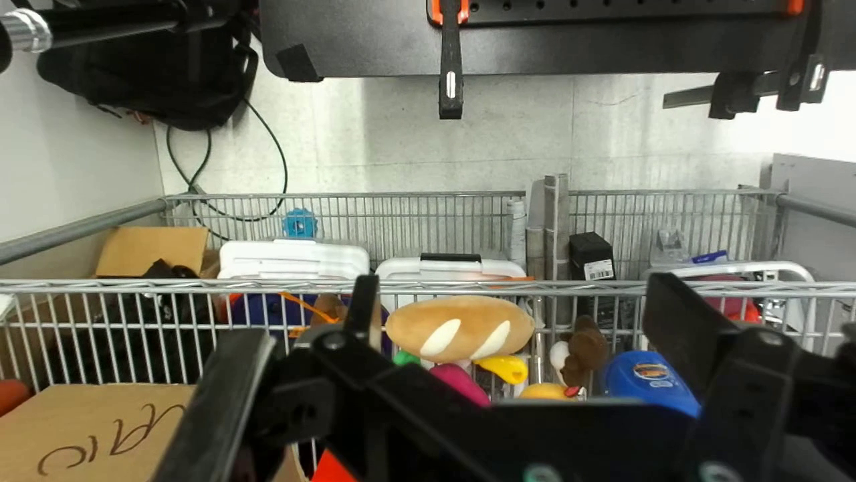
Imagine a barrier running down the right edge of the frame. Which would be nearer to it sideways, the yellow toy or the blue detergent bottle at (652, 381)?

the blue detergent bottle

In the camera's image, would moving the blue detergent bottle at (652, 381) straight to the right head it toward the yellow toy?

no

